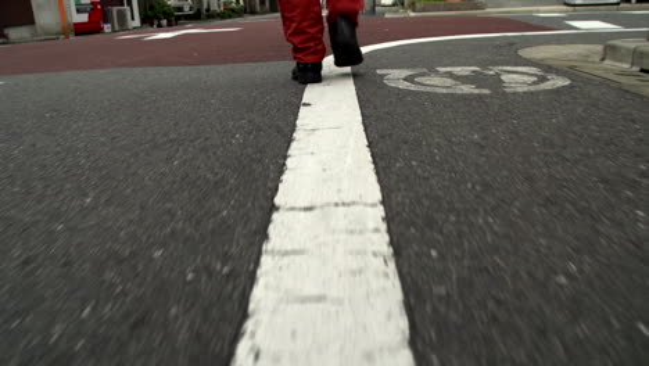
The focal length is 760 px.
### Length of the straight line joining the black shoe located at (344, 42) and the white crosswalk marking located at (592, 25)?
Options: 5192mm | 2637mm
2637mm

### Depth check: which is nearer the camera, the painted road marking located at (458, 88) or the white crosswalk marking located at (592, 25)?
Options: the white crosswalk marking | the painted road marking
the painted road marking

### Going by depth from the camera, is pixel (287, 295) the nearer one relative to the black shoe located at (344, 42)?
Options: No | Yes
Yes

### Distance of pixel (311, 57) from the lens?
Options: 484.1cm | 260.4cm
260.4cm

